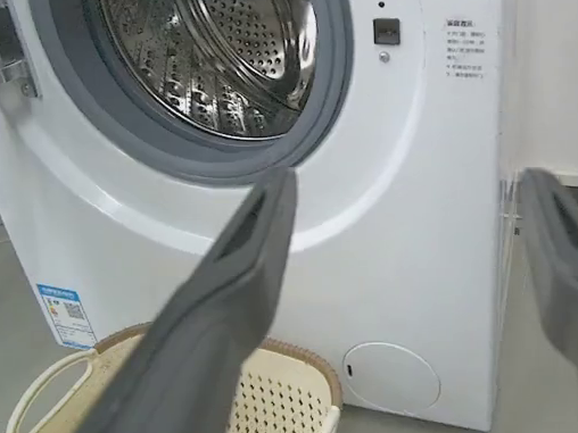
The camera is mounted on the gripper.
Q: Depth check: is the point at (146, 211) in front of the point at (5, 314) from the camera's point of view?
A: Yes.
Q: Where along the depth axis is the point at (155, 217), counting from the camera, in mm? A rough figure will do. Reply in plain English.
A: The distance between the lens and the point at (155, 217) is 678 mm.
Q: is the point at (46, 307) closer than 360 mm to the camera
A: No.
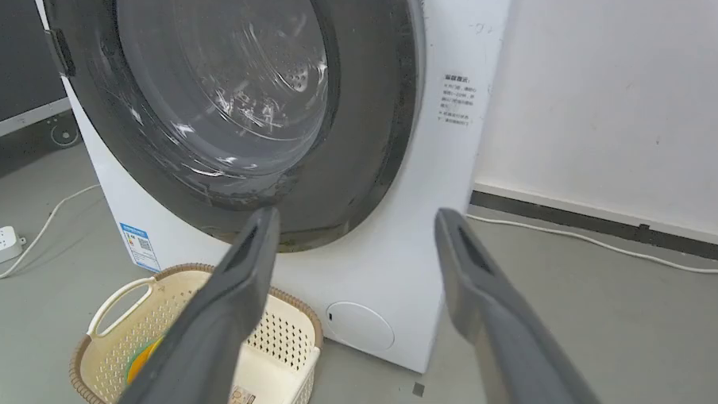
Q: Depth check: is the point at (681, 78) in front of the point at (100, 366) from the camera's point of view?
A: No.
Q: Where along the depth axis is the point at (467, 90), counting from the camera, in mm? A rough figure will do. Reply in plain English.
A: The distance between the lens and the point at (467, 90) is 359 mm.
Q: is the point at (72, 390) closer than 320 mm to the camera
A: No.
